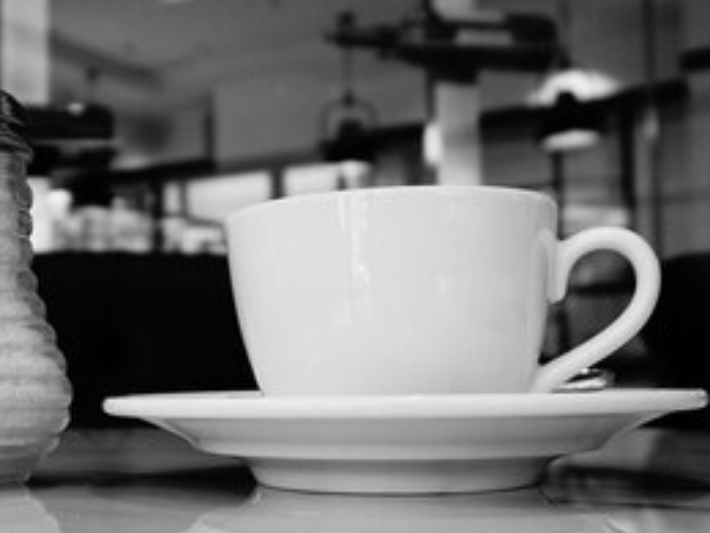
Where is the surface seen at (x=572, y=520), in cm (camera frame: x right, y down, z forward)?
(7, 8, 38)

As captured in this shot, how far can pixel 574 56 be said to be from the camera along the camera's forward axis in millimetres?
3816

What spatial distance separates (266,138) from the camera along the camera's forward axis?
348 cm

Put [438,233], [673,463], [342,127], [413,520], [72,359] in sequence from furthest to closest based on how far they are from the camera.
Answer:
1. [342,127]
2. [72,359]
3. [673,463]
4. [438,233]
5. [413,520]

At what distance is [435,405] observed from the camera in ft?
1.26

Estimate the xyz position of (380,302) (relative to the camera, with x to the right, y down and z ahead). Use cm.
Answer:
(1, 1, 46)

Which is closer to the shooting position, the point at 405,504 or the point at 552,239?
the point at 405,504

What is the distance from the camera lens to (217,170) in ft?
11.3

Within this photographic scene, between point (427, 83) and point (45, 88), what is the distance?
1159mm

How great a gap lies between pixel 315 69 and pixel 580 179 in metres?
0.96

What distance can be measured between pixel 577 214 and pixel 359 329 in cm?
338

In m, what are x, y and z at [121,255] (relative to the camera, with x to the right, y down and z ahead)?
(-0.32, -0.02, 1.56)

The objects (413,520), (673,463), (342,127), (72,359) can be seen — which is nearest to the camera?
(413,520)

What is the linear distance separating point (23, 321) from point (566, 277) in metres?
0.25

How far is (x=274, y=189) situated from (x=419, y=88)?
535 mm

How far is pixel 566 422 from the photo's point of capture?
0.42 metres

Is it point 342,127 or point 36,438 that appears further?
point 342,127

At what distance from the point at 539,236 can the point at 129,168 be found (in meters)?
2.85

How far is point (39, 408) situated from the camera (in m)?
0.43

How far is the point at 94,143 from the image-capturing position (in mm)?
3165

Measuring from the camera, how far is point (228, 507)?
417 mm

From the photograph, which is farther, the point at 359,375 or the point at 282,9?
the point at 282,9

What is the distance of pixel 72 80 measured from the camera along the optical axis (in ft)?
10.6
